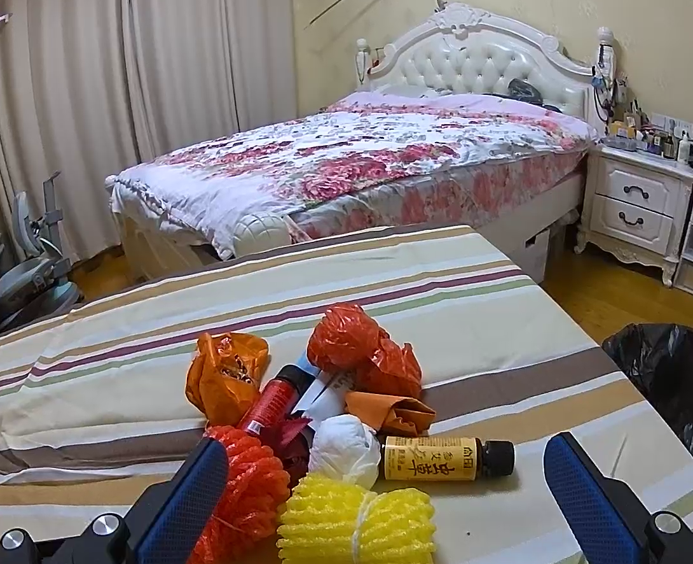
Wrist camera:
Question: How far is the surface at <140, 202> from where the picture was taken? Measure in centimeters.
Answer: ~112.8 centimeters.

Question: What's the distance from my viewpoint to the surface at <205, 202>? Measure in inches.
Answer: ~28.5 inches.

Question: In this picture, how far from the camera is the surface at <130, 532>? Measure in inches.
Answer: ~2.4 inches.

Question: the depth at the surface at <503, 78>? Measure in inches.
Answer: ~76.0 inches.

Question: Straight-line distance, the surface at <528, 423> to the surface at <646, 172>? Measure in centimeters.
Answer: ~168.3 centimeters.

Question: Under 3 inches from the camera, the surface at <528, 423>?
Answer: No.

